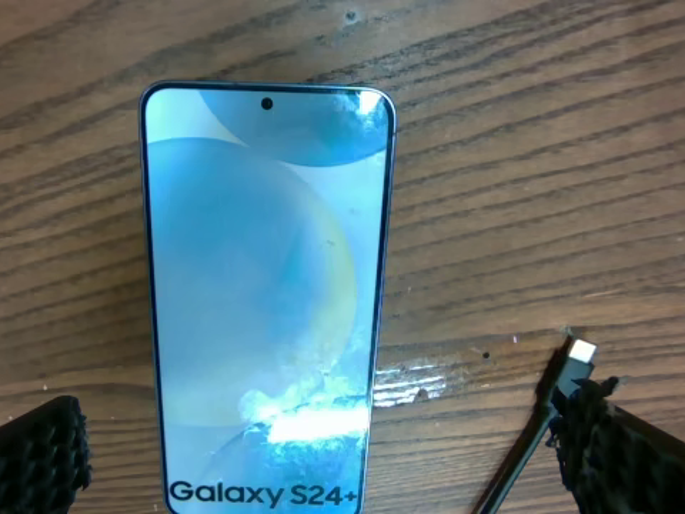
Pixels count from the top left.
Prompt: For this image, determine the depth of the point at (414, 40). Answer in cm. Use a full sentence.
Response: The point at (414, 40) lies at roughly 13.9 centimetres from the camera.

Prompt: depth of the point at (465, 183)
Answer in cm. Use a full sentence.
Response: Along the camera's viewing axis, the point at (465, 183) is 15.3 centimetres out.

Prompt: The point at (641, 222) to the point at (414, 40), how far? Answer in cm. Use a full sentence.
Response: From the point at (641, 222) to the point at (414, 40) it is 9.7 centimetres.

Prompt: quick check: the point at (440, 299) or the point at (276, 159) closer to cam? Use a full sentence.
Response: In this photo, of the point at (440, 299) and the point at (276, 159), the one closer to the camera is the point at (276, 159).

